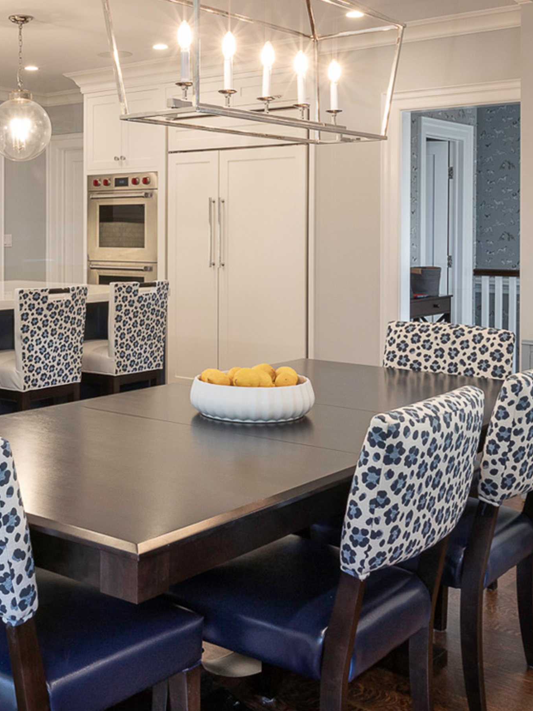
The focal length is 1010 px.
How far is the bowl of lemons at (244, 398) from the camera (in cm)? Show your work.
Opposite edges: (189, 394), (314, 394)
Physical span: about 32.5 cm
Apparent span = 314 - 189 = 125 px
Distance = focal length * physical span / apparent span = 1010 * 32.5 / 125 = 262.6 cm
